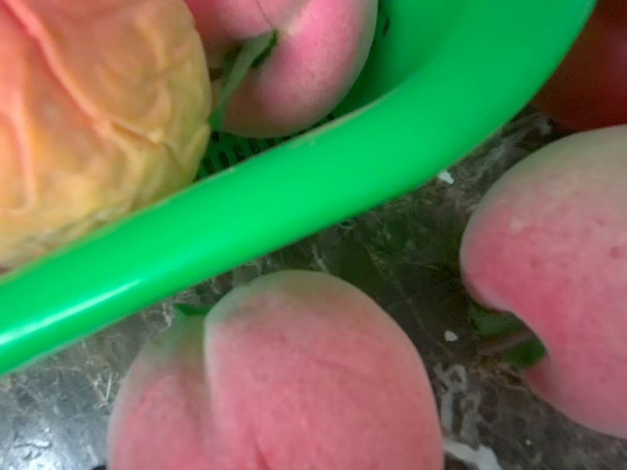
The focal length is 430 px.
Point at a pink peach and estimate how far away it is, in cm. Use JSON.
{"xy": [274, 424], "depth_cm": 7.0}
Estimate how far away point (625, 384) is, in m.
0.09
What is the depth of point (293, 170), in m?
0.07
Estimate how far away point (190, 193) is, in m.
0.07
